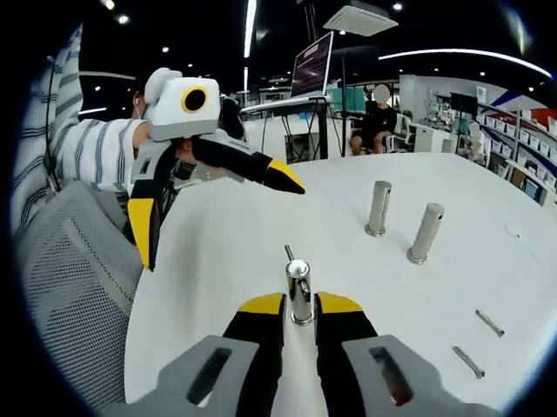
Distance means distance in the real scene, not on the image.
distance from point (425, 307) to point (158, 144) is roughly 0.284 m
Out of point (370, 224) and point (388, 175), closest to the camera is point (370, 224).
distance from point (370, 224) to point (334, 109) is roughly 1.818 m
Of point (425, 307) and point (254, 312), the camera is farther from point (425, 307).
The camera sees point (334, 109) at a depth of 1.635 m.
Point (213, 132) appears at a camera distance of 0.181 m.
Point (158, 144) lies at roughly 0.134 m from the camera.
